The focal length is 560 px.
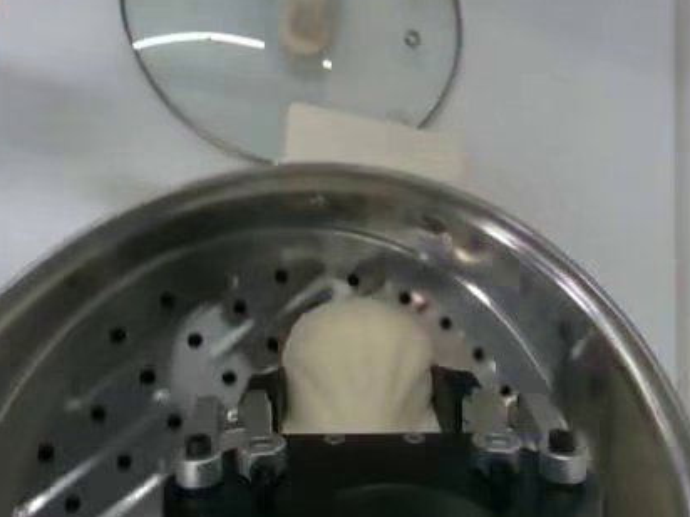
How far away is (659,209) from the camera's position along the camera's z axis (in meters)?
0.473

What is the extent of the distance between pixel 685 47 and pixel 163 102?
485mm

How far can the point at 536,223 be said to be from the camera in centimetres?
44.8

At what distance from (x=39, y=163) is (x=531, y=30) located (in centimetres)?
41.9

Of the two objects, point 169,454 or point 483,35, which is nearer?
point 169,454

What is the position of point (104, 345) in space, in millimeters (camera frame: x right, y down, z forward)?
(-103, 37, 236)

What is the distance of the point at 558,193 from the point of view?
1.504 feet

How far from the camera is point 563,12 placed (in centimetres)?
50.0

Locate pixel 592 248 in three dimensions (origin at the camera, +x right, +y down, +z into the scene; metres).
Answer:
(0.201, -0.008, 0.454)

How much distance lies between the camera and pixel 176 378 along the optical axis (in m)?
0.240

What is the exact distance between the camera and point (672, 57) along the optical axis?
1.677 feet

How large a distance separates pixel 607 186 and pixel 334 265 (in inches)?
12.27

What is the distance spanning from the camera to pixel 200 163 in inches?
16.56

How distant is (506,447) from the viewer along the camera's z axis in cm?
15.1

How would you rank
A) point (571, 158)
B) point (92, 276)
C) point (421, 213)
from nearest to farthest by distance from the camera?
point (92, 276) → point (421, 213) → point (571, 158)

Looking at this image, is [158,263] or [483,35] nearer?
[158,263]

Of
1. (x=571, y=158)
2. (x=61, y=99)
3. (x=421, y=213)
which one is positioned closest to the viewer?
(x=421, y=213)

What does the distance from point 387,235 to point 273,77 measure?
24.3 cm

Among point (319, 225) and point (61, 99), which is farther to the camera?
point (61, 99)

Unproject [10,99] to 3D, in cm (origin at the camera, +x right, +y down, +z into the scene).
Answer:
(-24.6, -11.7, 40.1)

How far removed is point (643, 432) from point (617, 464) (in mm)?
22

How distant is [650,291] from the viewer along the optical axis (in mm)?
455

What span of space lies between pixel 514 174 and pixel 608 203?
3.38 inches
